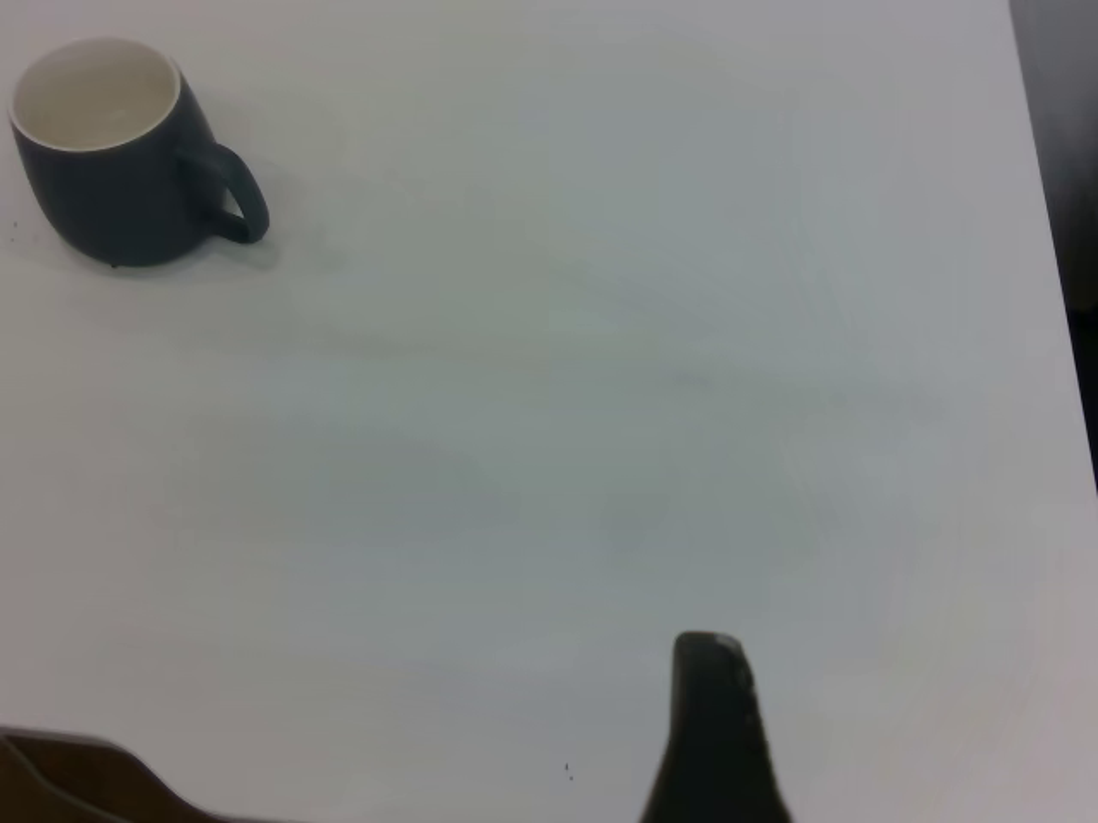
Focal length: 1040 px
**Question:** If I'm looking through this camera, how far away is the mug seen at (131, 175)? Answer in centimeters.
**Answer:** ~50.2 cm.

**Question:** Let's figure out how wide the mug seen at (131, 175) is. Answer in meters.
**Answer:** ~0.095 m.

